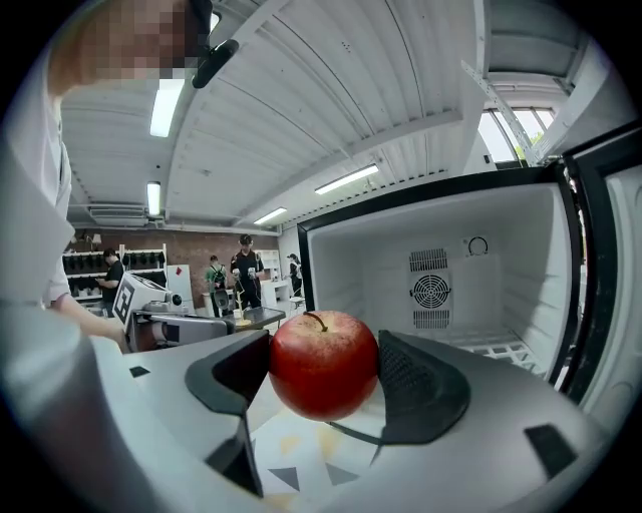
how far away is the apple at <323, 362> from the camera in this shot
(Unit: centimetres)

~6.9cm

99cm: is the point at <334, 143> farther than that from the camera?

Yep

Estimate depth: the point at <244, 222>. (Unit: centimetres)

~422.9cm

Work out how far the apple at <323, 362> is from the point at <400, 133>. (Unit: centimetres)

~247.0cm

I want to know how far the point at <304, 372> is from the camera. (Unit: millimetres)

~67mm

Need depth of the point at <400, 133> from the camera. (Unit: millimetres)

~1551mm

